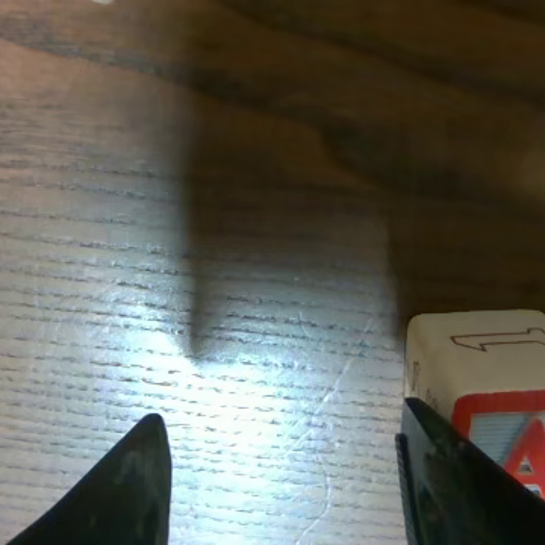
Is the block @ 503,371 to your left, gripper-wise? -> no
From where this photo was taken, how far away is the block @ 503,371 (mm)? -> 86 mm
